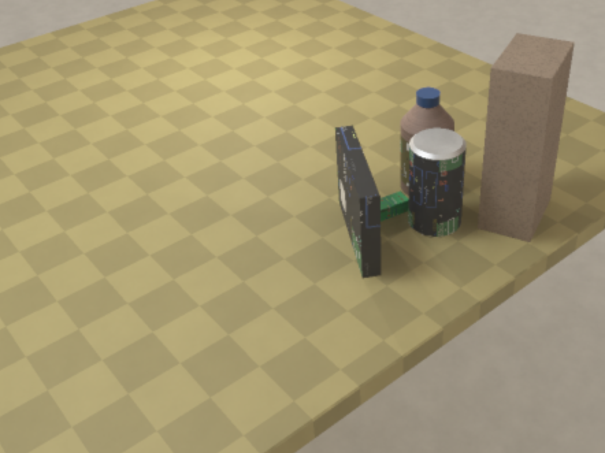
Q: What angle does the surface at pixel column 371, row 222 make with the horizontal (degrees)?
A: Approx. 90°.
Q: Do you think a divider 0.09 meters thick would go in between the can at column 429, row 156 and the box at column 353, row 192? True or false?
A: False.
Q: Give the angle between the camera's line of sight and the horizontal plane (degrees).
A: Approx. 38°.
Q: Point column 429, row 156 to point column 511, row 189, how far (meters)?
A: Approx. 0.11 meters.
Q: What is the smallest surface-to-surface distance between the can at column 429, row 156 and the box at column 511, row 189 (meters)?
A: Approx. 0.02 meters.
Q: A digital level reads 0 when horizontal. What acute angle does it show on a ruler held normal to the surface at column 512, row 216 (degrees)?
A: Approx. 0°.
